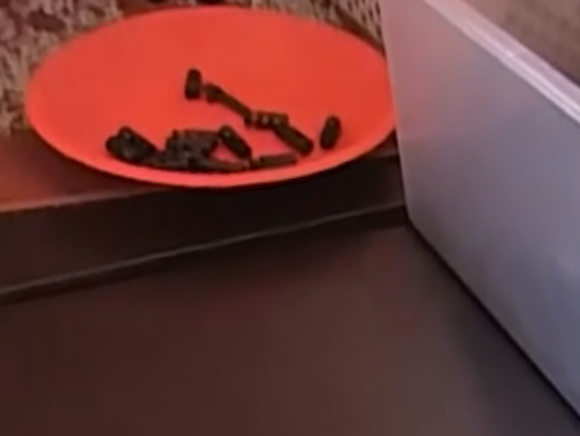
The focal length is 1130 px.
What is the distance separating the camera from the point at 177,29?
683 mm

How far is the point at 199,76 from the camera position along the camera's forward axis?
0.648 m

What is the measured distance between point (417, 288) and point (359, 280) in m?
0.028

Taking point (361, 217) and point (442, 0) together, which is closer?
point (442, 0)

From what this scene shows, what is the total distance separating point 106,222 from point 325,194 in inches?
4.29

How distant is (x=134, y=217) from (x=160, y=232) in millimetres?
23

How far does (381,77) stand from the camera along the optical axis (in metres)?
0.626

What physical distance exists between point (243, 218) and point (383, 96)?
4.85 inches

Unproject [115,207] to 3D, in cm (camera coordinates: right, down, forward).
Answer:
(-8.6, -0.5, 56.5)

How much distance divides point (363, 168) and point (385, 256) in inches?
1.99

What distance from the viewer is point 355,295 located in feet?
1.743

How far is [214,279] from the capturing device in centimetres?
53.1

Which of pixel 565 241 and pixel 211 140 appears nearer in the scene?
pixel 565 241

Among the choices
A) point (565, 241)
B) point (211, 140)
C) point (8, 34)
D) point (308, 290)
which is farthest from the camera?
point (8, 34)

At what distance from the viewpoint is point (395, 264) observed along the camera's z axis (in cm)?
54.2

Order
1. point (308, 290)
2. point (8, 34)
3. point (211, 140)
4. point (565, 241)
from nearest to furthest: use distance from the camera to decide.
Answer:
point (565, 241), point (308, 290), point (211, 140), point (8, 34)

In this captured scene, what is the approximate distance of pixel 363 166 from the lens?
0.571 m

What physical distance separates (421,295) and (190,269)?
109 mm

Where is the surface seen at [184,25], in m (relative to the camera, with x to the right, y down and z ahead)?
(-0.062, -0.114, 0.682)

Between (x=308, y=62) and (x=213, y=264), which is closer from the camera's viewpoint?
(x=213, y=264)

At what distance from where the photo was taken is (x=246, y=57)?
648 millimetres

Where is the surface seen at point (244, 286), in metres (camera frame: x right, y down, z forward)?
(-0.021, 0.032, 0.532)

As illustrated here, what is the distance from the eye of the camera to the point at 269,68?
649mm
